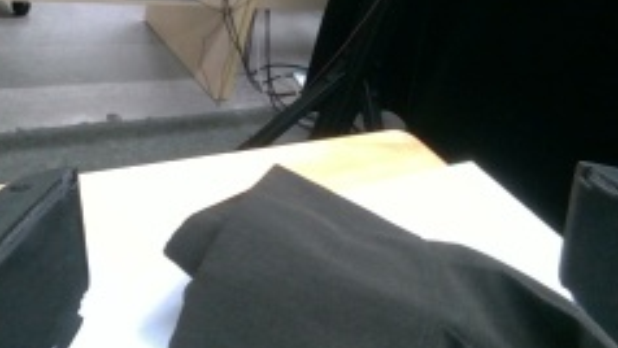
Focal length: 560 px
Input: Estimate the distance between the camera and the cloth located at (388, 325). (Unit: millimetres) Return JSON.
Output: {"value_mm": 295}
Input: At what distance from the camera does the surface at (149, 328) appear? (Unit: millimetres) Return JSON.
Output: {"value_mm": 355}
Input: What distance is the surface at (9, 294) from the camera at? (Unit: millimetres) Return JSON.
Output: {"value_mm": 67}
